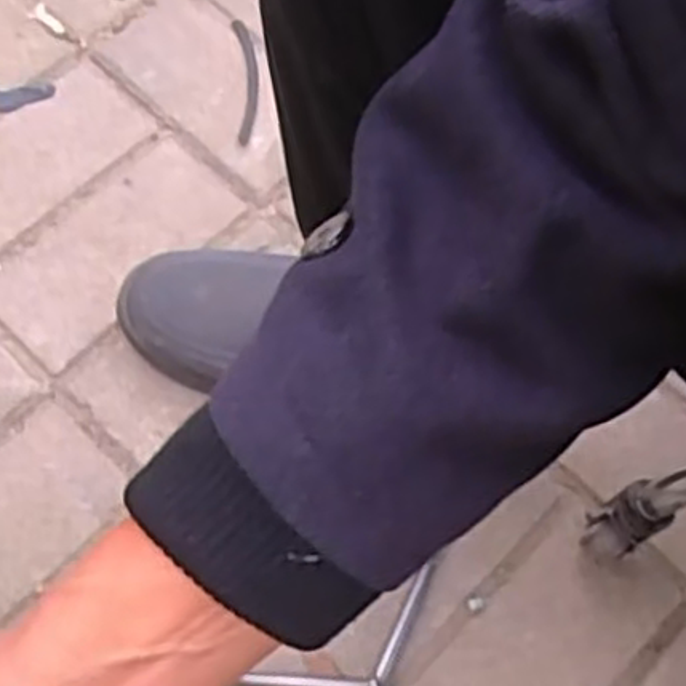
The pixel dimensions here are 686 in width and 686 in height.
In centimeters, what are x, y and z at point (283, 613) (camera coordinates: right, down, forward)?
(-1.7, 7.9, 31.7)

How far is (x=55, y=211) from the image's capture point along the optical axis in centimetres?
78.5

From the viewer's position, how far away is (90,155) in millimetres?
812

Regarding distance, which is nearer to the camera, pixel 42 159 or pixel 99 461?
pixel 99 461

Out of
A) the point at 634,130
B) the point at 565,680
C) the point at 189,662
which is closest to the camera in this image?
the point at 634,130

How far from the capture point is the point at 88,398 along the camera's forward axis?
2.411ft

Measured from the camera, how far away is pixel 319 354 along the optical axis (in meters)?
0.308

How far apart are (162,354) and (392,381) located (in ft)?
1.434

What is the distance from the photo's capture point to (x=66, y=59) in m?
0.848

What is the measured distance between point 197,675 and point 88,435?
0.426 m

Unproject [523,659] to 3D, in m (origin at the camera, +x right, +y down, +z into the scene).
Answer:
(0.114, 0.201, 0.685)

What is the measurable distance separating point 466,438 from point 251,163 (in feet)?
1.780

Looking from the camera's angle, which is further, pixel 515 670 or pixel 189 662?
pixel 515 670

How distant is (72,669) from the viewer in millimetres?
308

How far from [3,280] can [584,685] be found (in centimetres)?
48.0

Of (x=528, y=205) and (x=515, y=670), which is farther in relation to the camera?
(x=515, y=670)

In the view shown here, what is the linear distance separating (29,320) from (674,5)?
1.902 feet

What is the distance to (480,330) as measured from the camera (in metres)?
0.308

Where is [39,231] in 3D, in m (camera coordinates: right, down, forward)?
(-0.220, -0.081, 0.780)

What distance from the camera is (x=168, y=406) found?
73.1cm

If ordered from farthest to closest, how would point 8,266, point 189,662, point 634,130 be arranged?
point 8,266 → point 189,662 → point 634,130

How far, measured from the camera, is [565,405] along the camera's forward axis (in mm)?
314

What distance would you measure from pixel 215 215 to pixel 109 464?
20.2 centimetres
